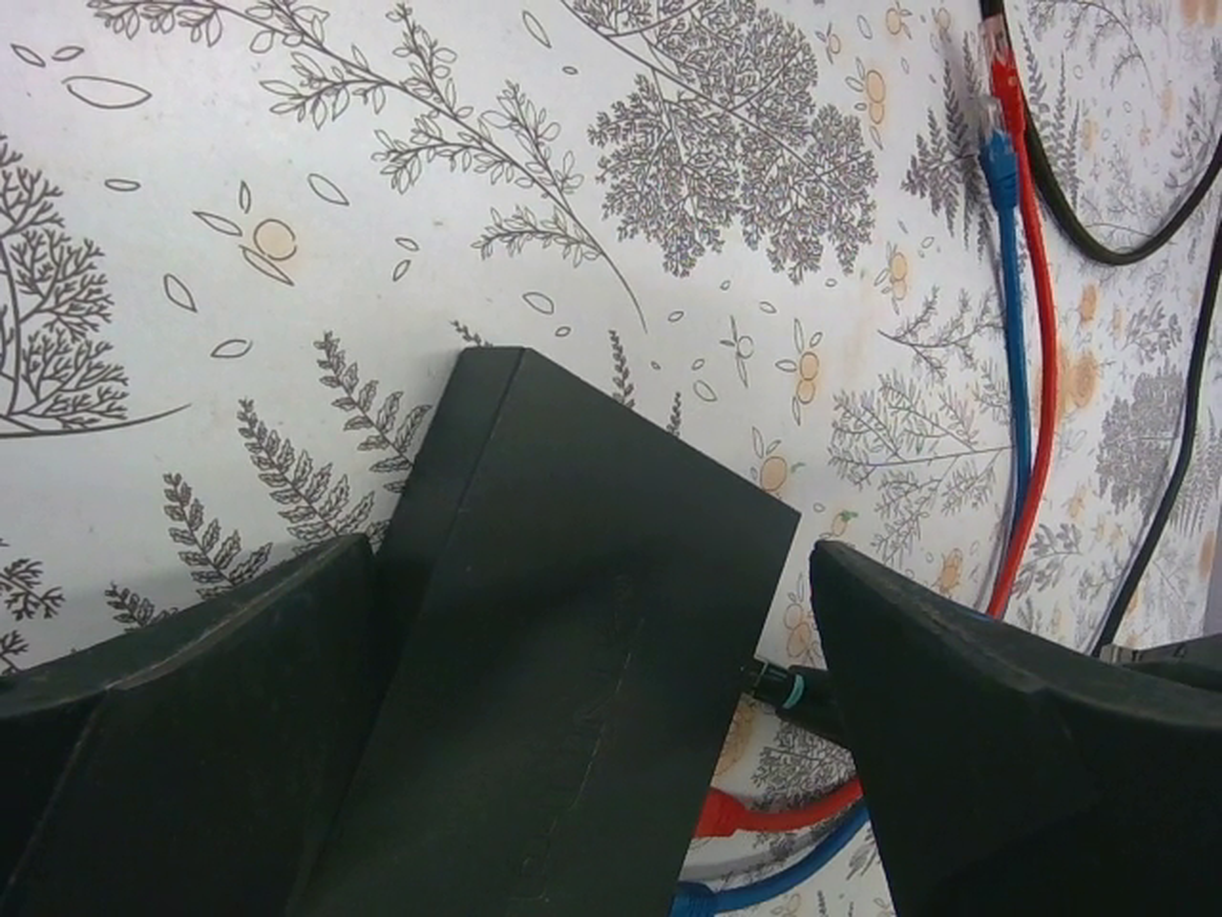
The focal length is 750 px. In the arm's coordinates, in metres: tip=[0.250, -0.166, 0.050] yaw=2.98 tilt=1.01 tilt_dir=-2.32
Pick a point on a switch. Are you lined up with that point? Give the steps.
Switch: pixel (575, 652)
Where the gripper would land if lowered straight down: (575, 552)
Gap right in the image ≈ 0.000 m
Gap up in the image ≈ -0.021 m
Image right, in the arm's axes = (cos(yaw), sin(yaw)) = (cos(2.98), sin(2.98)) = (-0.987, 0.161)
Image up, in the arm's axes = (-sin(yaw), cos(yaw)) = (-0.161, -0.987)
Move = gap right * image right + gap up * image up = 0.000 * (-0.987, 0.161) + (-0.021) * (-0.161, -0.987) = (0.003, 0.021) m
Target = tip + move = (0.250, -0.166) + (0.003, 0.021) = (0.253, -0.145) m
Distance to move = sqrt(0.003^2 + 0.021^2) = 0.021 m
Lined up (within 0.02 m)? 0.021 >= 0.02, so no
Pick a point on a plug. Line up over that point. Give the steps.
Plug: pixel (774, 684)
Where the gripper would land if lowered straight down: (575, 552)
Gap right in the image ≈ 0.083 m
Gap up in the image ≈ -0.052 m
Image right, in the arm's axes = (cos(yaw), sin(yaw)) = (cos(2.98), sin(2.98)) = (-0.987, 0.161)
Image up, in the arm's axes = (-sin(yaw), cos(yaw)) = (-0.161, -0.987)
Move = gap right * image right + gap up * image up = 0.083 * (-0.987, 0.161) + (-0.052) * (-0.161, -0.987) = (-0.074, 0.065) m
Target = tip + move = (0.250, -0.166) + (-0.074, 0.065) = (0.176, -0.101) m
Distance to move = sqrt((-0.074)^2 + 0.065^2) = 0.098 m
Lined up before moving (within 0.02 m)? 0.098 >= 0.02, so no
